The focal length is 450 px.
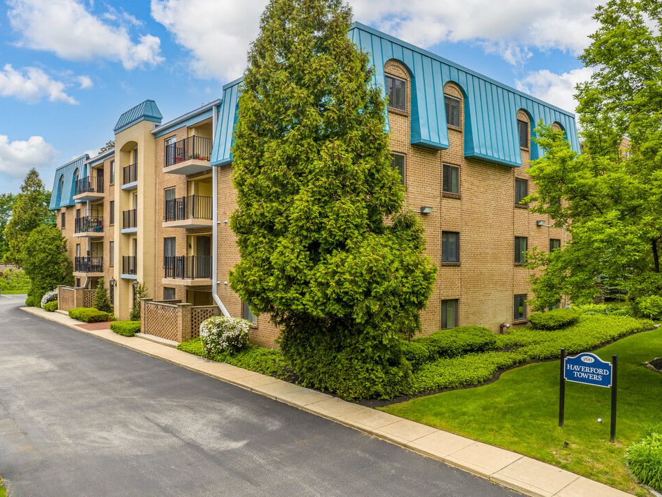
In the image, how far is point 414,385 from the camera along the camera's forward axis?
11913 mm

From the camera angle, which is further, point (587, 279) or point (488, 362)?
point (488, 362)

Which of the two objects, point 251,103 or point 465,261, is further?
point 465,261

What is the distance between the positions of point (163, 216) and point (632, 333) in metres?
24.2

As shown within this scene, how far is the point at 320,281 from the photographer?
10.4 m

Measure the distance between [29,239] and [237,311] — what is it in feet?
79.4

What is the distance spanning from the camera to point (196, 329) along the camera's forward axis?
1949 cm

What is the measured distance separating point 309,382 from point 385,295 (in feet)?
12.5

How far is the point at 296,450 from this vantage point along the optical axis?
8.51 meters

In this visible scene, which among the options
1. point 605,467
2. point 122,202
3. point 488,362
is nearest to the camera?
point 605,467

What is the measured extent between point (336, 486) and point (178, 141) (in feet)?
64.8

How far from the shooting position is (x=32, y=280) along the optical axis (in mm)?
36205

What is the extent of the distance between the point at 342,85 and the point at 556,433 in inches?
360

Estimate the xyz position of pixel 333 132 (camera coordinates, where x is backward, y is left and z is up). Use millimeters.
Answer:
(-11658, -66, 3018)

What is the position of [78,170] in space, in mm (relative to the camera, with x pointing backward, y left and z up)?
(-35474, 19773, 6129)

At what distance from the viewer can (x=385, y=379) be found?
11.3m

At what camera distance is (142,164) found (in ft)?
81.9

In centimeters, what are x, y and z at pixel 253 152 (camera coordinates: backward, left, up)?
(-1179, 204, 253)

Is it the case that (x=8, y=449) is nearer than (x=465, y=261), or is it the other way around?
(x=8, y=449)

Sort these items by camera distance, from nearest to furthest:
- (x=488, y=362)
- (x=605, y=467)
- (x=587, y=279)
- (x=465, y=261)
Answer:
(x=605, y=467) → (x=587, y=279) → (x=488, y=362) → (x=465, y=261)

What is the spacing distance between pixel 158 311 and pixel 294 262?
42.2 ft

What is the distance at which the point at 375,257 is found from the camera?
1002 cm

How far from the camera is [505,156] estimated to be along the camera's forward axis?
66.5ft
